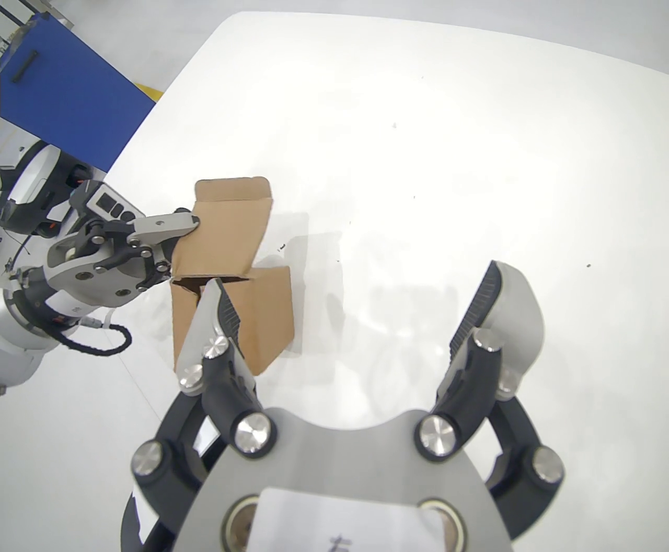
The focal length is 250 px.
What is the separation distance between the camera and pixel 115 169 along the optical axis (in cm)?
47.6

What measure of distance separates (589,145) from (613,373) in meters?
0.215

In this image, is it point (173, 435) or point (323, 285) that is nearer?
point (173, 435)

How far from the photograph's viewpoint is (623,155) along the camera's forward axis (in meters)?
0.232

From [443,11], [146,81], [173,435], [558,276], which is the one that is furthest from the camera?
[146,81]

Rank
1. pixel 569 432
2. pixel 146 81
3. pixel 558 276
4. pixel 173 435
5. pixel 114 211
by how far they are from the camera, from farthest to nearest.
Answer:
pixel 146 81
pixel 114 211
pixel 558 276
pixel 569 432
pixel 173 435

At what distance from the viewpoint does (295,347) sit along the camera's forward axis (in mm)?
275

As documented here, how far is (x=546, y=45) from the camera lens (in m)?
0.282

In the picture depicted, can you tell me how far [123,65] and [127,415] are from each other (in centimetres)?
303.8

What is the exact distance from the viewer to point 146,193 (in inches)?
16.65

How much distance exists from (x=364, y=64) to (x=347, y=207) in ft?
0.753

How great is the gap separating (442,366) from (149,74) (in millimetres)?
2935

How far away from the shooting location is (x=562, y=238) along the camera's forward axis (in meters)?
0.231

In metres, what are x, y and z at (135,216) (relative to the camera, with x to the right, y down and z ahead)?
(-0.242, -0.058, 0.277)

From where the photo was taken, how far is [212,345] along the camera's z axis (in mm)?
82

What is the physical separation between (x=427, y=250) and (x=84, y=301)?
32.0cm

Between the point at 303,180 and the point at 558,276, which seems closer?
the point at 558,276

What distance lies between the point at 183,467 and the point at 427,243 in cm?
25.2

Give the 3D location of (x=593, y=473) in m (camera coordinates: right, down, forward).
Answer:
(0.191, 0.160, 0.180)

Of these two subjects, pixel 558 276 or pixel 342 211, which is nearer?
pixel 558 276

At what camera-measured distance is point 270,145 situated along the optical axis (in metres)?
0.365

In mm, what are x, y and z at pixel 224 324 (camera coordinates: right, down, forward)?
(-45, 22, 94)

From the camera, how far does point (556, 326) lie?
8.45 inches
